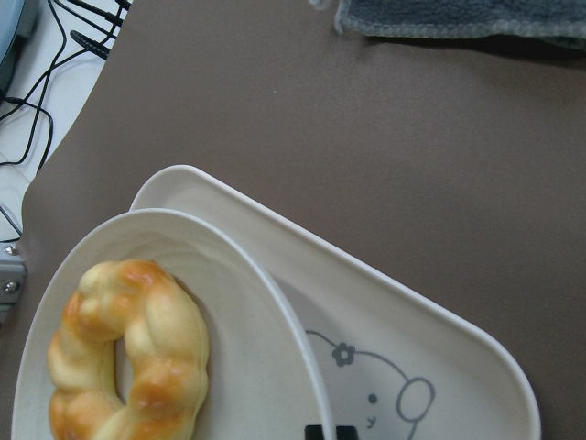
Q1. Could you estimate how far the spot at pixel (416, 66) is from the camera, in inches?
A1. The camera is 7.4 in from the spot at pixel (416, 66).

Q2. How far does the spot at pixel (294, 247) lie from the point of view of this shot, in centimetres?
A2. The camera is 20.0 cm from the spot at pixel (294, 247).

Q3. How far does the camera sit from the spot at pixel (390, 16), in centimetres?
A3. Looks like 19.3 cm.

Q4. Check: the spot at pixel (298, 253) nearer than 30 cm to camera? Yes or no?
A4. Yes.

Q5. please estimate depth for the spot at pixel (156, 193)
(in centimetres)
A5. That's 24.4 cm.

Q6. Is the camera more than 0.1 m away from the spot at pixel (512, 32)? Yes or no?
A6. Yes.

